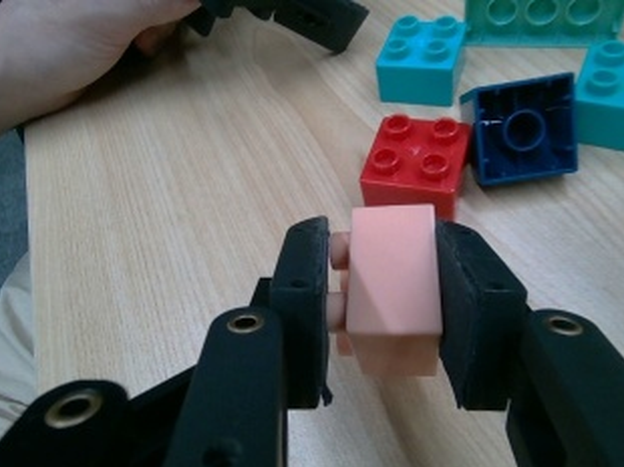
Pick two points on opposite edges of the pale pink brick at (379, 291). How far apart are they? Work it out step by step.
Real size ≈ 2.0 cm
Edges: (347, 291), (439, 291)
Size in pixels = 439 - 347 = 92 px
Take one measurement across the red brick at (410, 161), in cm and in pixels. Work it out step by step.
Real size ≈ 3.1 cm
Edges: (369, 153), (462, 171)
Size in pixels = √((462 - 369)² + (171 - 153)²) = 95 px
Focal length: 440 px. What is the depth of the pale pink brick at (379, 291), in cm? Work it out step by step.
Distance = focal length · real size / size in pixels = 440 · 2.0 / 92 = 9.6 cm
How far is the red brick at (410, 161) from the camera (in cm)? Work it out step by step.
Distance = focal length · real size / size in pixels = 440 · 3.1 / 95 = 14.4 cm
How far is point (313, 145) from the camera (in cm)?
18.7
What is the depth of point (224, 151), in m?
0.195
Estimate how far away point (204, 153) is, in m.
0.197
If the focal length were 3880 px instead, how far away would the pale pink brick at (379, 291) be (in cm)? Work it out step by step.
Distance = focal length · real size / size in pixels = 3880 · 2.0 / 92 = 84.3 cm
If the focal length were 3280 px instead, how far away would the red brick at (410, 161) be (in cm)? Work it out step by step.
Distance = focal length · real size / size in pixels = 3280 · 3.1 / 95 = 107.0 cm
